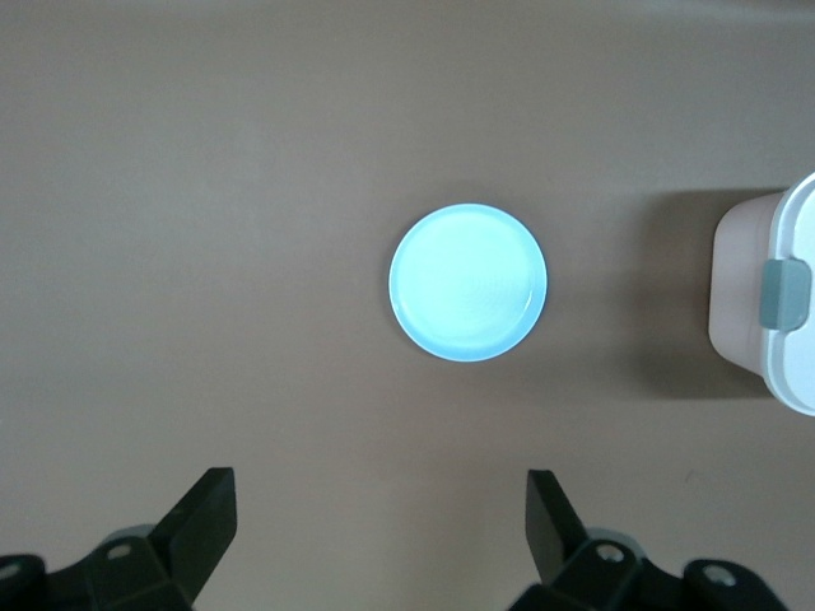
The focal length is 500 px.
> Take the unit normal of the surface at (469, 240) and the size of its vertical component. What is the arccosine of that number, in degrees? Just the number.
3
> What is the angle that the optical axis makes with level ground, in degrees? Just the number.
83
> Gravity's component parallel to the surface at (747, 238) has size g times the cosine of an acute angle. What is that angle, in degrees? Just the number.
8
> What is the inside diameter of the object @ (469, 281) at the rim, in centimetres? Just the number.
17.4
